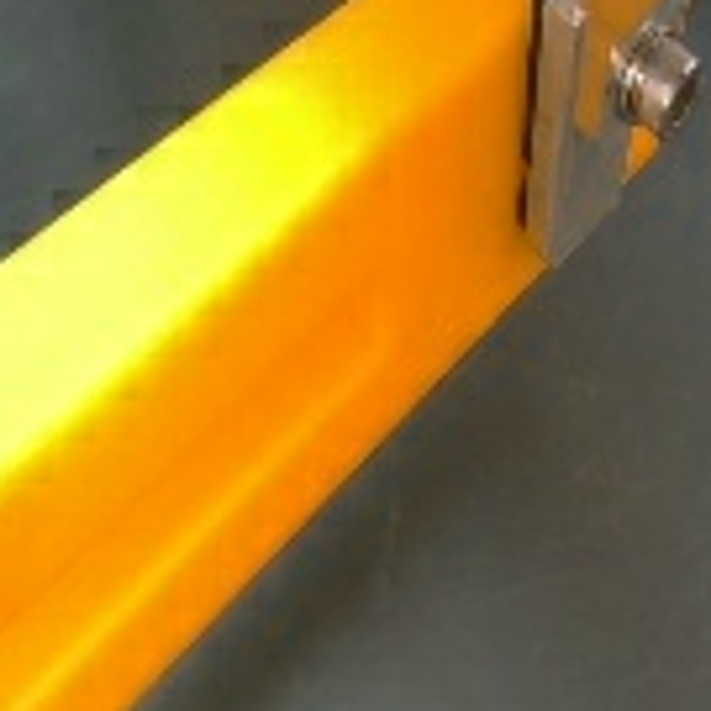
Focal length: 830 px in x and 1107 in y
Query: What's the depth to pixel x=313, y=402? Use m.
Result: It's 0.136 metres away.
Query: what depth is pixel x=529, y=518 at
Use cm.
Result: Close to 18.6 centimetres.
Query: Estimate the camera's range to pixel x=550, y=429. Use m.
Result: I'd estimate 0.196 metres.
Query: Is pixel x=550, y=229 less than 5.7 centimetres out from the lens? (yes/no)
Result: No
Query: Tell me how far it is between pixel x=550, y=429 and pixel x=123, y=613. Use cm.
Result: About 10.7 centimetres.
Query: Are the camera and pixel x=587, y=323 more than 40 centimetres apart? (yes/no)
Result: No
